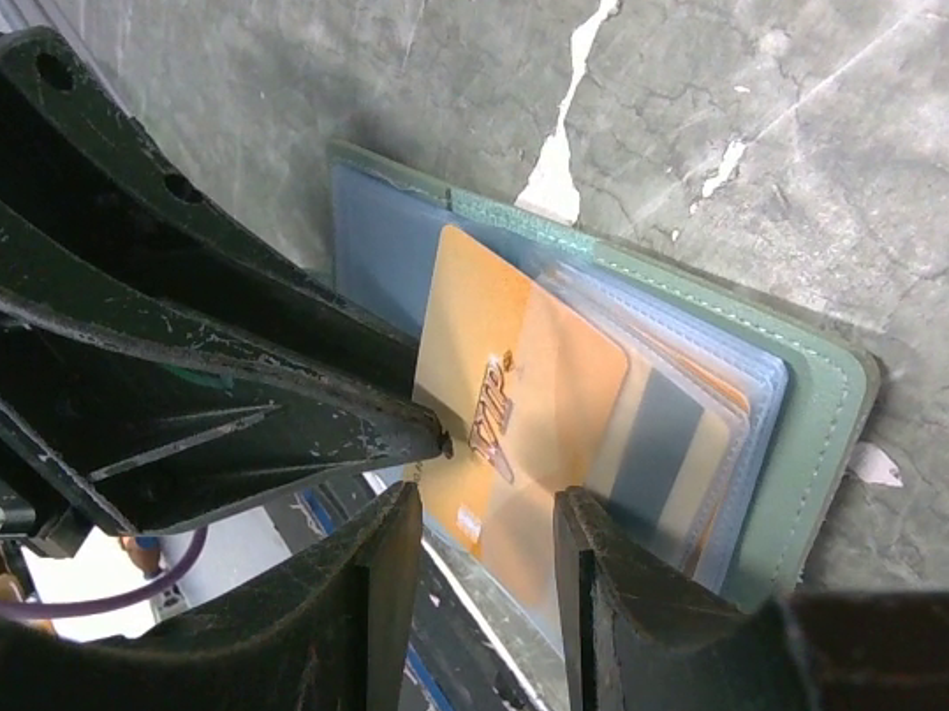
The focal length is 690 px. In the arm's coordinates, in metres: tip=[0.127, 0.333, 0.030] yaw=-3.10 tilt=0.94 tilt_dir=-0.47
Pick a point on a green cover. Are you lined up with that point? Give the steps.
Green cover: at (831, 389)
Going straight down, the gripper lands at: (533, 475)
Offset right in the image: about 0.056 m
Offset up in the image: about 0.039 m
Image right, in the arm's axes = (cos(yaw), sin(yaw)) = (cos(-3.10), sin(-3.10)) = (-0.999, -0.042)
Image up, in the arm's axes = (-sin(yaw), cos(yaw)) = (0.042, -0.999)
Move = offset right * image right + offset up * image up = 0.056 * (-0.999, -0.042) + 0.039 * (0.042, -0.999) = (-0.054, -0.041) m
Goal = tip + move = (0.127, 0.333) + (-0.054, -0.041) = (0.073, 0.292) m
Distance to move = sqrt((-0.054)^2 + (-0.041)^2) = 0.068 m
Lined up (within 0.02 m)? 0.068 >= 0.02, so no
